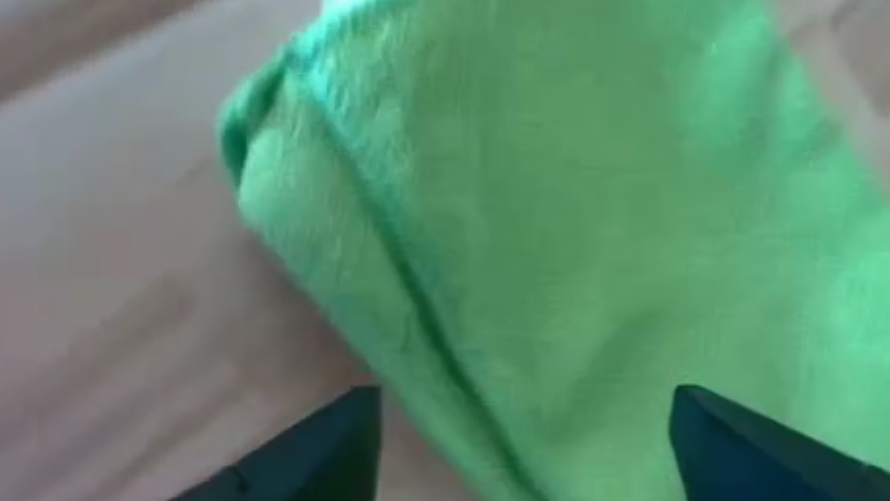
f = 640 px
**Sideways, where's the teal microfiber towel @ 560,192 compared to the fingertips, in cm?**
right 1 centimeter

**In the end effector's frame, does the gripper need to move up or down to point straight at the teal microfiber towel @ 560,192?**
up

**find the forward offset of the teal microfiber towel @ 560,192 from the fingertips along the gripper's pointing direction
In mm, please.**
71 millimeters

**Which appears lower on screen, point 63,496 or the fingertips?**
point 63,496

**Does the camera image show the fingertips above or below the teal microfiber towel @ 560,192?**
below

